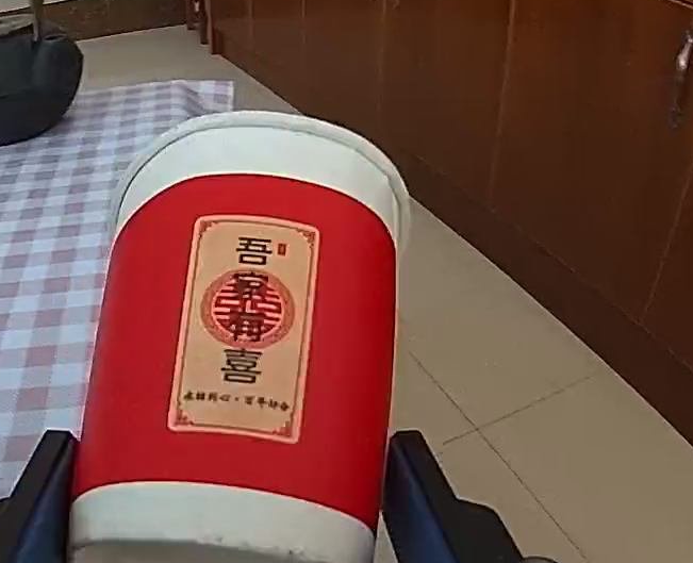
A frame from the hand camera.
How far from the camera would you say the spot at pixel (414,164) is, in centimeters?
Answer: 133.1
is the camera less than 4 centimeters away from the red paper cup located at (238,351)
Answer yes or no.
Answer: no
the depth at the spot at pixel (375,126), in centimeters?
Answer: 142.9
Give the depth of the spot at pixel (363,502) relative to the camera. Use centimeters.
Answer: 9.8
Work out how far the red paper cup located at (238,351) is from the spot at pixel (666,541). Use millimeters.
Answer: 820
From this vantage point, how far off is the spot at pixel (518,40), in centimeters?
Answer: 96.4
